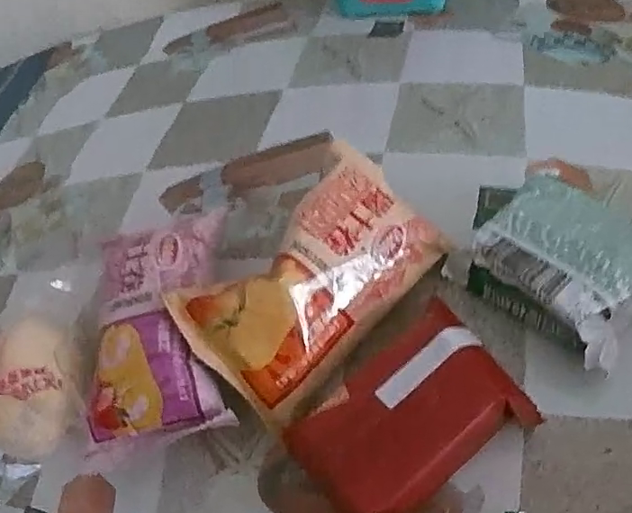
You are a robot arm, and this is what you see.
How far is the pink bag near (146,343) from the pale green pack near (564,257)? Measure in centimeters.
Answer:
About 14.9 cm apart.
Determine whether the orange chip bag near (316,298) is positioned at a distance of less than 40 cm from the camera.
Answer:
yes
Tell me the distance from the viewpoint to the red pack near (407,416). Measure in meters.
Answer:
Its depth is about 0.160 m.
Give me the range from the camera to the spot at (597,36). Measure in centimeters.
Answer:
30.4 cm, roughly.
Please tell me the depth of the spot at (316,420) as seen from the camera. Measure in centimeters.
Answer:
I'd estimate 16.8 cm.
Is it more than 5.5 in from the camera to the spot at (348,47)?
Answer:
yes
